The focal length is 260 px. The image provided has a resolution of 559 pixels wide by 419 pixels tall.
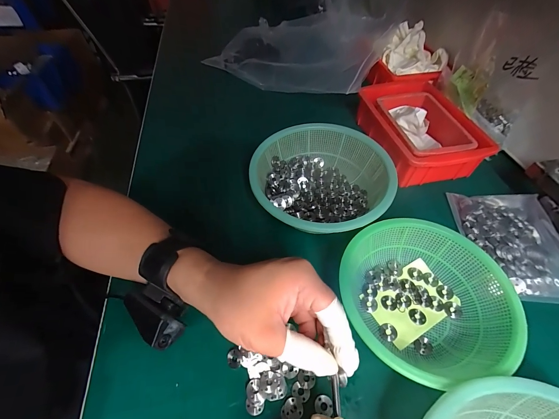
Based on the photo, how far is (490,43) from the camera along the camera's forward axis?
1.308 ft

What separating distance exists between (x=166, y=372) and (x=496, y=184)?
0.556 m

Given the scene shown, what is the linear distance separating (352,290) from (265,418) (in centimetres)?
14.8

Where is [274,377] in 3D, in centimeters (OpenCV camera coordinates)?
(-0.5, 16.1, 25.0)

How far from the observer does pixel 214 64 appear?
62.4 centimetres

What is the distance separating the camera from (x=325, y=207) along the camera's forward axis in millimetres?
369

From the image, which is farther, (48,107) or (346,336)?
(48,107)

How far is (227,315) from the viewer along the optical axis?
0.198 metres

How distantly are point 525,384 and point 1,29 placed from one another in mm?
2827

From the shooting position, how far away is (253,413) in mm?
238

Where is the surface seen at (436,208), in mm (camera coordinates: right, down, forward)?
(241, -2, 401)

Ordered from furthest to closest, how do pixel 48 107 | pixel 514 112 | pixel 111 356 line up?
pixel 48 107 → pixel 514 112 → pixel 111 356

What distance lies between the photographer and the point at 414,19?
53.3cm

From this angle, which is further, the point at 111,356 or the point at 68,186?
the point at 68,186

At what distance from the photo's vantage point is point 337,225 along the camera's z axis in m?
0.293

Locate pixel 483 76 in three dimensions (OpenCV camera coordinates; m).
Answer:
(0.330, -0.216, 0.424)

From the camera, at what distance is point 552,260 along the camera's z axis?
0.317 m

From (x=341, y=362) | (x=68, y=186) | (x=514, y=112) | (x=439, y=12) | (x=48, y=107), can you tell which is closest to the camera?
(x=341, y=362)

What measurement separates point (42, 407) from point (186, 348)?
0.374 ft

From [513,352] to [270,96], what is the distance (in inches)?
22.93

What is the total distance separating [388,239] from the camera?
1.036 feet

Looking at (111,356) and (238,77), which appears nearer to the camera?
(111,356)

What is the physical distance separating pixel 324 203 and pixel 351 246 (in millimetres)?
100
